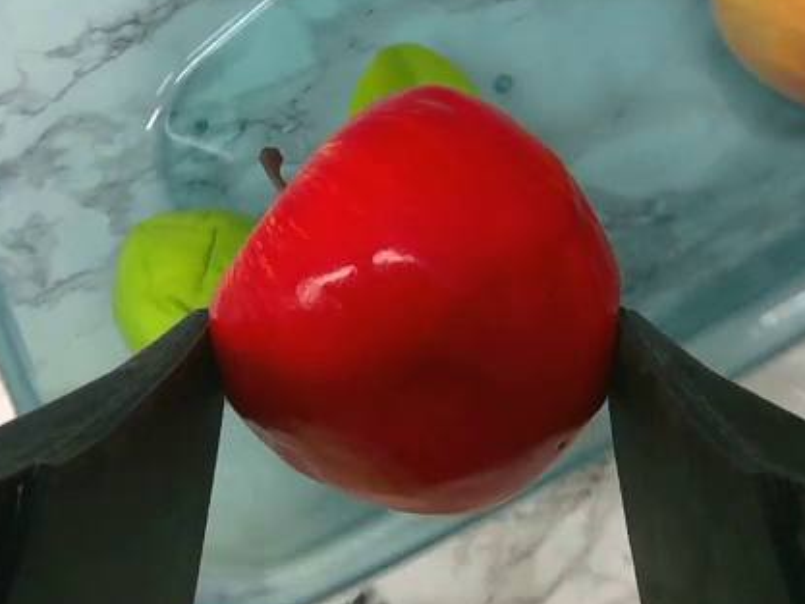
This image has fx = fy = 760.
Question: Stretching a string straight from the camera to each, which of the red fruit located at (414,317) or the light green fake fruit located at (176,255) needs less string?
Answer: the red fruit

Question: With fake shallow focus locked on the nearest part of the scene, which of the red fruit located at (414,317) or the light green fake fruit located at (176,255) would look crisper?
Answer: the red fruit

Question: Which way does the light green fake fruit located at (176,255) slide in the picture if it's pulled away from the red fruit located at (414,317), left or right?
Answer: left

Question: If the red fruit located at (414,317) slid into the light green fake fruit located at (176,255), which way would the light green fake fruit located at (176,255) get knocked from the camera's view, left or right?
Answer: left

